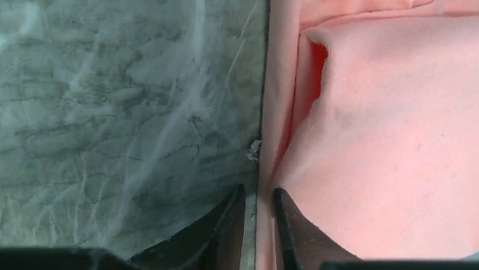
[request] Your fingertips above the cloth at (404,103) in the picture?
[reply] no
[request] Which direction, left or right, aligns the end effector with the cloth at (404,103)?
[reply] right
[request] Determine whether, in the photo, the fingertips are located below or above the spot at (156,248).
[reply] above
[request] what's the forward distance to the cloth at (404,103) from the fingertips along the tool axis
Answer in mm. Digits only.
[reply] 37
